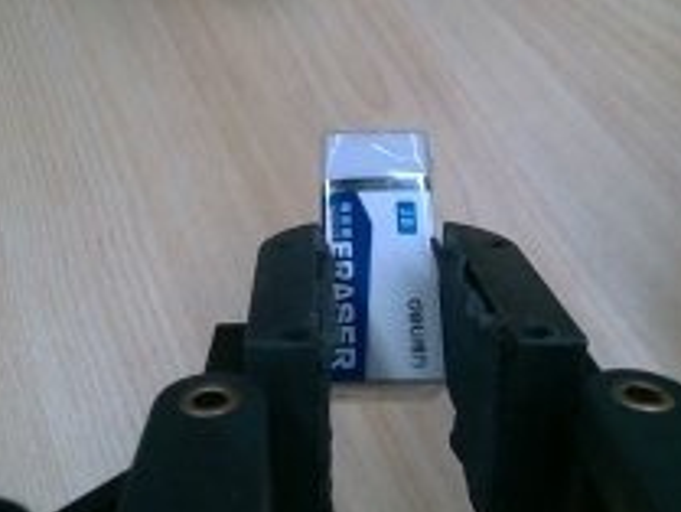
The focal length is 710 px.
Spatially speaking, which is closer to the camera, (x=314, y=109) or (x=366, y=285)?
(x=366, y=285)

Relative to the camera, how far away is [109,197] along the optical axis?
0.583 feet

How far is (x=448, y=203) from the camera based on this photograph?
175mm

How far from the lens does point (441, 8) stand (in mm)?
211

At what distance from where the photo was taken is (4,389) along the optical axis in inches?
6.00

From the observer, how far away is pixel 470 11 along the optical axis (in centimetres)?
21.0

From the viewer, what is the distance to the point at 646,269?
0.541 feet

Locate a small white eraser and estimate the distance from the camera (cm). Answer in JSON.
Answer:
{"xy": [379, 269], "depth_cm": 10.7}

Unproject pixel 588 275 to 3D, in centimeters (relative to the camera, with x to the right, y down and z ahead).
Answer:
(5.7, 0.4, 16.4)

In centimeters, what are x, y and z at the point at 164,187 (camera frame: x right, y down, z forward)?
(-4.5, -1.8, 17.9)

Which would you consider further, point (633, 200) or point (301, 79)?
point (301, 79)

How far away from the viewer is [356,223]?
0.113 meters

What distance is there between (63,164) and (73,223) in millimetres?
19

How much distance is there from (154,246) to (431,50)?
0.315 feet

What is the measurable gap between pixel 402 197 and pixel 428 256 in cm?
1.3

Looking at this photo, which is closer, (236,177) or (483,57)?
(236,177)

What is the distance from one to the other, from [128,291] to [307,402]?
0.329 ft

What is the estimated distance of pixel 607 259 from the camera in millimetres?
167
